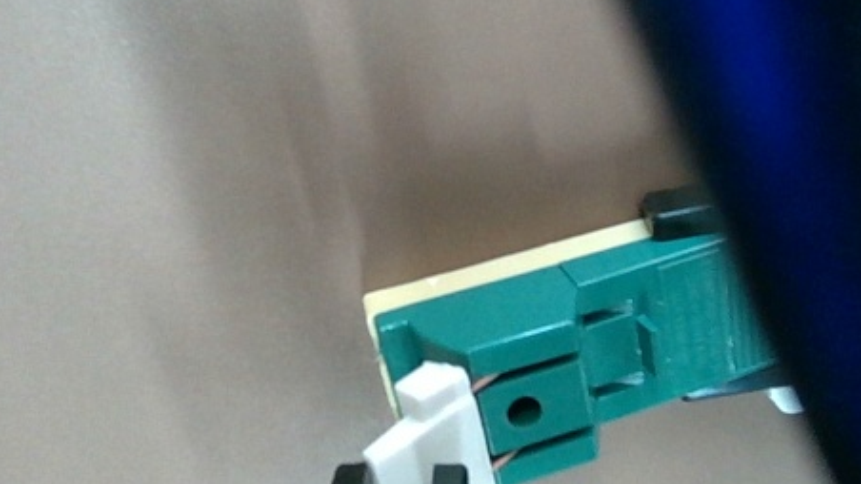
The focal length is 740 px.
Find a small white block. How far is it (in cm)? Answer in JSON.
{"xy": [440, 425], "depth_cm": 16.1}
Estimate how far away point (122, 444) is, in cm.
20.8
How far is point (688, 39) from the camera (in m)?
0.20
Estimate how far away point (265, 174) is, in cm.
19.3
